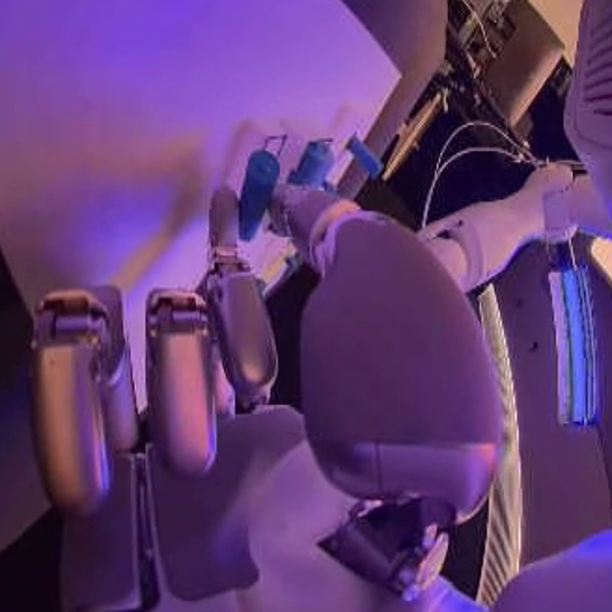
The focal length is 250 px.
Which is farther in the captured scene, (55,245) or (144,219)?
(144,219)

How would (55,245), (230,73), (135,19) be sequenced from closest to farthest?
(135,19) → (55,245) → (230,73)

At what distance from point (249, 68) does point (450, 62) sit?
0.780 metres

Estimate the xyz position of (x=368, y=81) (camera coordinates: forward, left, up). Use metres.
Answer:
(0.196, -0.065, 0.169)

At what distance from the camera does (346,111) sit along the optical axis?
200mm

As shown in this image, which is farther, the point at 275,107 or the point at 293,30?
the point at 275,107

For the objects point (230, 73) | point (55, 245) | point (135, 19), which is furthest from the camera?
point (230, 73)

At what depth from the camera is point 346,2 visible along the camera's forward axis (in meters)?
0.097

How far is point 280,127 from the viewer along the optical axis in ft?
0.440

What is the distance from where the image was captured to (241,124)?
0.344ft

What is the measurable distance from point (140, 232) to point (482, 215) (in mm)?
498

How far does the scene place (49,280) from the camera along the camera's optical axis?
6.2cm

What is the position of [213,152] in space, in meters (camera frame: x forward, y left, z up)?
(0.102, 0.043, 0.058)

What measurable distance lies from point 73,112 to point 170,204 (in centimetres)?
6.2

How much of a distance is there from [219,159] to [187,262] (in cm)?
6.4

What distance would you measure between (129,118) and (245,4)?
0.053 meters

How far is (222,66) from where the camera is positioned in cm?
7.3

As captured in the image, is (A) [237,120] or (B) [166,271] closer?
(A) [237,120]

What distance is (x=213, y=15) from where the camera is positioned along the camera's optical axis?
5.4 centimetres

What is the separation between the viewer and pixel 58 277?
0.066 meters

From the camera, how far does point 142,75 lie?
50mm

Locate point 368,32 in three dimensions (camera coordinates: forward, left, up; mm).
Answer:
(136, -52, 156)

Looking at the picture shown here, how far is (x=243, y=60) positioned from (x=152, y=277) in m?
0.104
